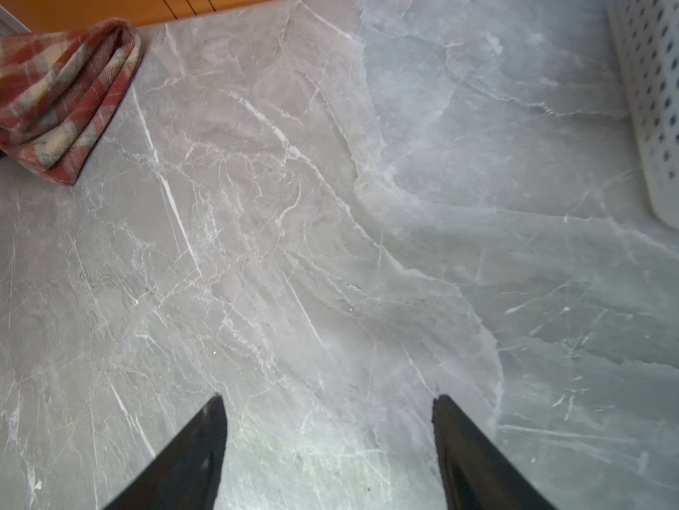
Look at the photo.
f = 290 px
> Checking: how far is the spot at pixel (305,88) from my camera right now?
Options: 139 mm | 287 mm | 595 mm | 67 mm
287 mm
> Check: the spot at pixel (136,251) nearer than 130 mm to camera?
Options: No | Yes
No
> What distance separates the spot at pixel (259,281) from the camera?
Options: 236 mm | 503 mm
236 mm
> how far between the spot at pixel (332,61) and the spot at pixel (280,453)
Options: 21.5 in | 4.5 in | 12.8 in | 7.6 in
12.8 in
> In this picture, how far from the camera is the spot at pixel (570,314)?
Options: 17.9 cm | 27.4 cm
17.9 cm
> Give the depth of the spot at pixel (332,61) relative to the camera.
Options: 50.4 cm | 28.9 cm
28.9 cm
